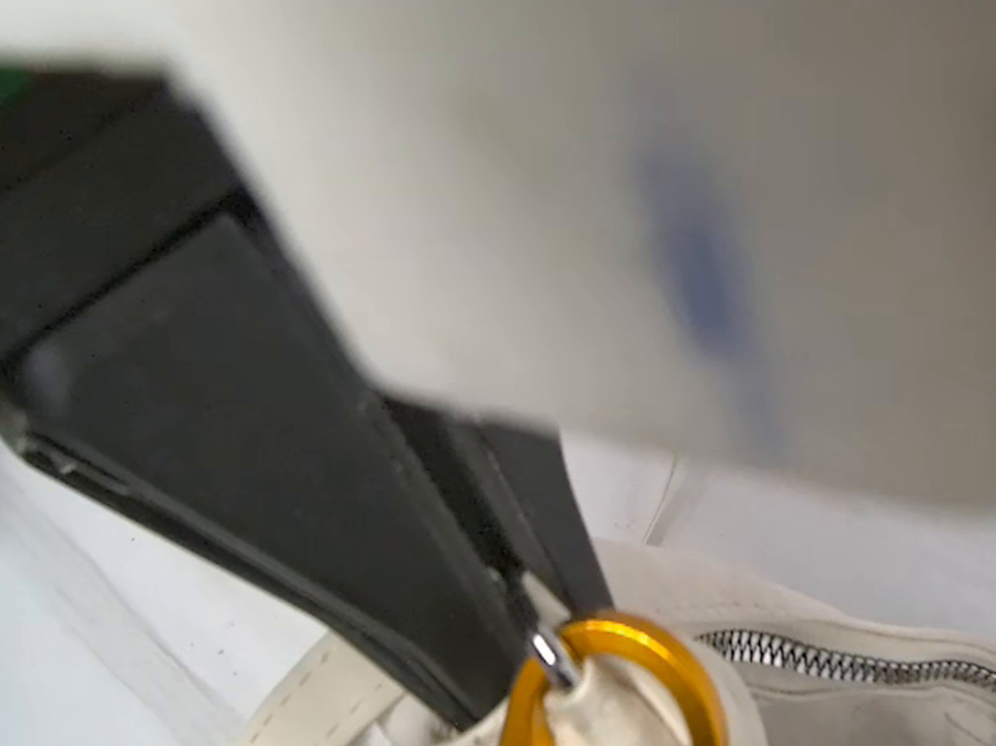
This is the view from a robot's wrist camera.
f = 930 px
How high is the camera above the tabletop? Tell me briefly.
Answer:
It's 0.360 meters up.
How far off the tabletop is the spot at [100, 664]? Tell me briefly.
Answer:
Its height is 0.000 meters.
